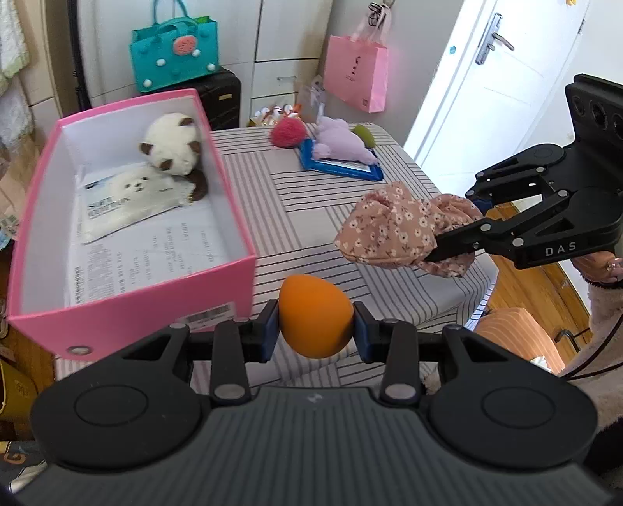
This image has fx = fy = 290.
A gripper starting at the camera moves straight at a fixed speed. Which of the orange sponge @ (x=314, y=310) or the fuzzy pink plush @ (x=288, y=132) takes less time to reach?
the orange sponge
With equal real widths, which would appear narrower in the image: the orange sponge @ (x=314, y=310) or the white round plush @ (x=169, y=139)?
the white round plush
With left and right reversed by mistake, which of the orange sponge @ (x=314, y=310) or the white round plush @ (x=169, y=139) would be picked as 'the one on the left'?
the orange sponge
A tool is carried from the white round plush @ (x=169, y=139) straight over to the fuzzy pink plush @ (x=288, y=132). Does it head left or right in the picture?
right
